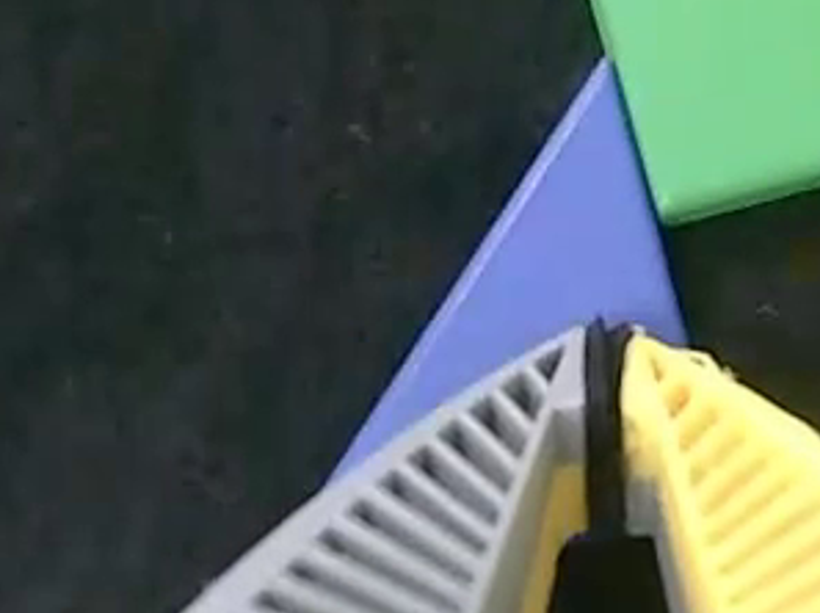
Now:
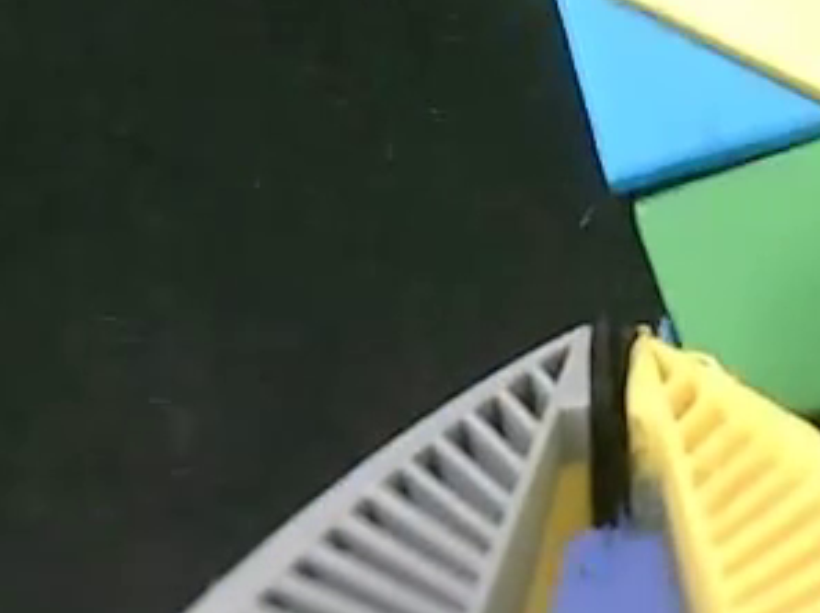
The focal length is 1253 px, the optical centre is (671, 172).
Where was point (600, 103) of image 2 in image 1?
out of view
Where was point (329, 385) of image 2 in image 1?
[172, 124]
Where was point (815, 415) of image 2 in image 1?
[788, 195]
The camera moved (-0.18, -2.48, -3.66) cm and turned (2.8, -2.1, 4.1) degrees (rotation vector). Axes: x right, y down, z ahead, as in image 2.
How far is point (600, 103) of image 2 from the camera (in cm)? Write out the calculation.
Same point in image 1: out of view, so can't triangulate
Depth ≈ 18.2 cm
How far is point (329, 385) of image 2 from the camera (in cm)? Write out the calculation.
Same point in image 1: (172, 124)
Lens distortion: small
Without the rotation = (172, 124) rotated by (-2.8, 2.1, -4.1) degrees = (224, 219)
Shift in y = 219 − 385 = -166 px
Pixels from centre = 219 − 172 = 47 px
Depth = (focal length × move down − pixels from centre × move ahead) ÷ shift = (1253 × (-2.48) − 47 × (-3.66)) ÷ (-166) = (-3107.44 − (-172.02)) ÷ (-166) = -2935.42 ÷ (-166) = 17.7 cm
